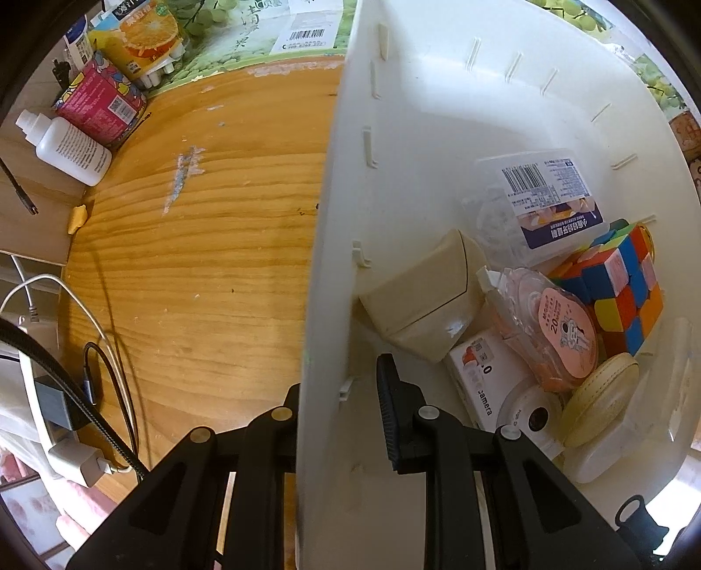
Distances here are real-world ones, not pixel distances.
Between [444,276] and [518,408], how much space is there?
0.278 feet

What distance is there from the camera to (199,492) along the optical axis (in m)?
0.046

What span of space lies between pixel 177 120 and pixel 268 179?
12.8 centimetres

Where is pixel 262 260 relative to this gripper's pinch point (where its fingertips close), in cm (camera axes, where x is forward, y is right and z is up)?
(2.9, -5.3, 5.6)

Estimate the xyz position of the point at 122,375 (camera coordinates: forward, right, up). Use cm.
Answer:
(15.7, -18.6, -6.6)

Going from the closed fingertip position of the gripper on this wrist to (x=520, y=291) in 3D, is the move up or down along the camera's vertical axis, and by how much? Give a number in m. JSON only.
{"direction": "up", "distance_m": 0.036}

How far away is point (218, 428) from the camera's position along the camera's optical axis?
153 mm

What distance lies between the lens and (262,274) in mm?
159

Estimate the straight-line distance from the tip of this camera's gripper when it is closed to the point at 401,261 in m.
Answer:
0.065

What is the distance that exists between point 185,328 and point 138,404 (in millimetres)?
88

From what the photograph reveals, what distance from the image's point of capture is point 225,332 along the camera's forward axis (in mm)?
157

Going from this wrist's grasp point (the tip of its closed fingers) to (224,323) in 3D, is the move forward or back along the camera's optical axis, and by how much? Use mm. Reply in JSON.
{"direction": "forward", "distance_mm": 27}

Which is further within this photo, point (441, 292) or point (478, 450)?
point (441, 292)

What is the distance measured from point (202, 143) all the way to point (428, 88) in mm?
183

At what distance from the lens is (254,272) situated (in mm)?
159

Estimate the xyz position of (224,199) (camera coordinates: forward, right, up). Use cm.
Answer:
(16.2, -8.4, 6.5)

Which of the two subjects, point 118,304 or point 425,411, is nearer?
point 425,411

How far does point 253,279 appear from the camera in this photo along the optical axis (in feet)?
0.520

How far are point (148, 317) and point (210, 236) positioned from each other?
0.255 ft

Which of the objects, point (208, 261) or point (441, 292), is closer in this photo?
point (441, 292)

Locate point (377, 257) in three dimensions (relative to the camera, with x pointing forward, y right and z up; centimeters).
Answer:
(15.1, 1.6, 2.1)

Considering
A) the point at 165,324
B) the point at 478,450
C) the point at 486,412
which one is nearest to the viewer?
the point at 478,450

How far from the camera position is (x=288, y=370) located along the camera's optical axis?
0.155 meters

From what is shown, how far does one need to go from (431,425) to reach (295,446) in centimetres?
4.0

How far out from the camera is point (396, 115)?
160mm

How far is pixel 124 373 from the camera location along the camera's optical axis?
15.7 cm

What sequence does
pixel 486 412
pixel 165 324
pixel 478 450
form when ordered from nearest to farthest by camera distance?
pixel 478 450
pixel 486 412
pixel 165 324
